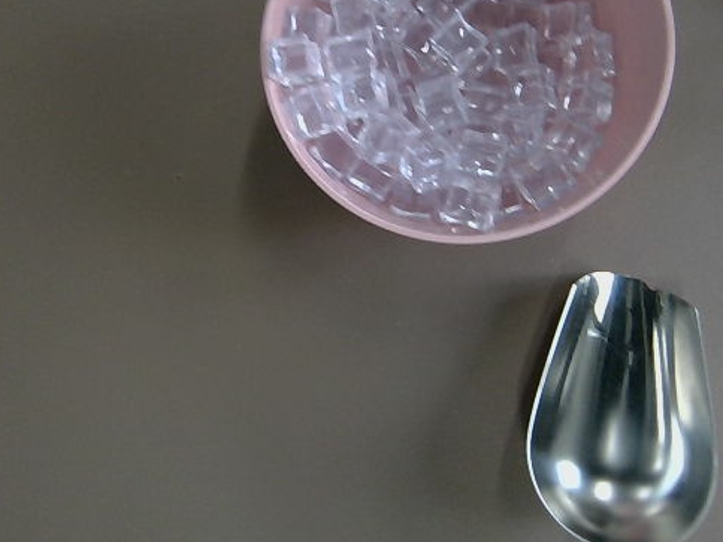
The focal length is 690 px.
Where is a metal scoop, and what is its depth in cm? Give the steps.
Pixel: (623, 462)
Edge pixels: (532, 412), (710, 412)
Span in the image = 710 − 532 = 178 px
Real span ≈ 9.6 cm
Depth = focal length × real span ÷ span in the image = 690 × 9.6 ÷ 178 = 37.2 cm
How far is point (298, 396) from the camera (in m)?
0.421
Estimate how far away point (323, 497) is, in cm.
41.4
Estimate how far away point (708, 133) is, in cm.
41.9
